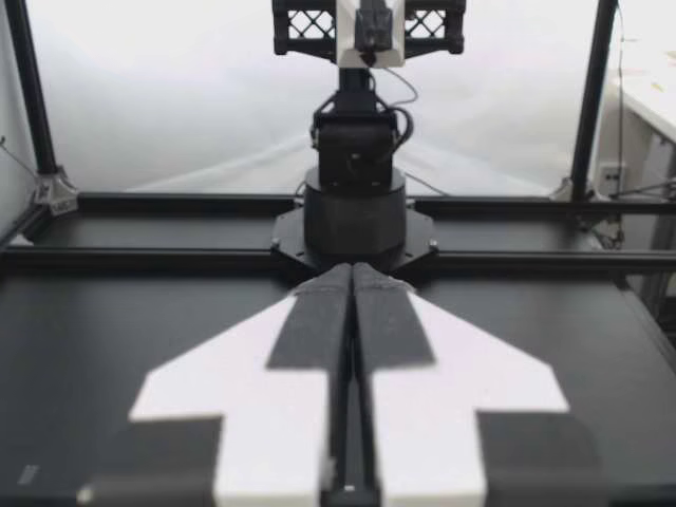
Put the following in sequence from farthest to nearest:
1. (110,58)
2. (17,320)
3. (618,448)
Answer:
(110,58) > (17,320) > (618,448)

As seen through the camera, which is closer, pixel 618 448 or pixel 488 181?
pixel 618 448

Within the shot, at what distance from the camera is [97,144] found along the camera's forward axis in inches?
39.44

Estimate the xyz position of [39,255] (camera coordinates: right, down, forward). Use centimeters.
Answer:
(-38.1, 0.6, 80.4)

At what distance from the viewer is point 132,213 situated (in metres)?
0.94

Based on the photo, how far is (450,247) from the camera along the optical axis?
0.84 metres

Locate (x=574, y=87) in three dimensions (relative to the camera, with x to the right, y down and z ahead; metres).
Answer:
(0.304, -0.230, 0.951)

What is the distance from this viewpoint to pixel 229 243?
33.78 inches

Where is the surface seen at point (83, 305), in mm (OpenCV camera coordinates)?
(-297, 61, 729)

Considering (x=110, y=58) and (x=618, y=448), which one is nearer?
(x=618, y=448)

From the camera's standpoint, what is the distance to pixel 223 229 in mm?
895

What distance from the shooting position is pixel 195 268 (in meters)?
0.80

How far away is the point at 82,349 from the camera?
657 mm

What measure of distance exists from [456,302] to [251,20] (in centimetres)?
49.0

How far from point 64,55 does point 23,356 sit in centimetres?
48.2

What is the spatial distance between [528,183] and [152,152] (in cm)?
56.8

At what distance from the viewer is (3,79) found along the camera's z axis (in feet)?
2.85

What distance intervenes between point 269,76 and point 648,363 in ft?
2.06

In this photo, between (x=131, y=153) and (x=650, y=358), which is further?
(x=131, y=153)

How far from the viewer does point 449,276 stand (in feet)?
2.57

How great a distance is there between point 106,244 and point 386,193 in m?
0.37

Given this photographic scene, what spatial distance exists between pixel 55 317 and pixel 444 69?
598mm

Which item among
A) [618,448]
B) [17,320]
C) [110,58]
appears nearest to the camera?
[618,448]
